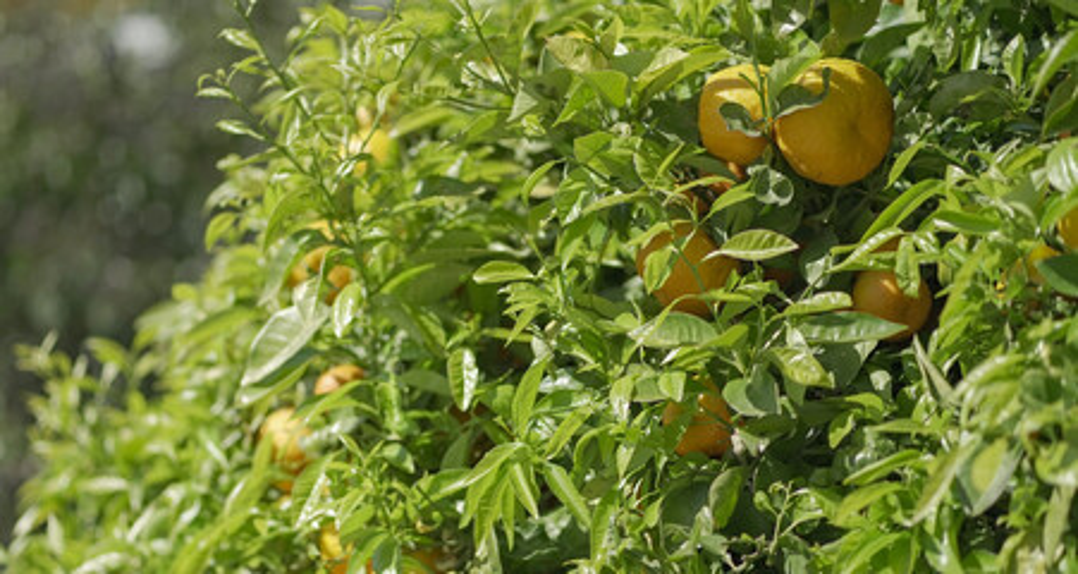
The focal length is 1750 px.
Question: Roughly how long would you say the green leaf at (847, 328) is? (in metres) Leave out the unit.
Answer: 0.065

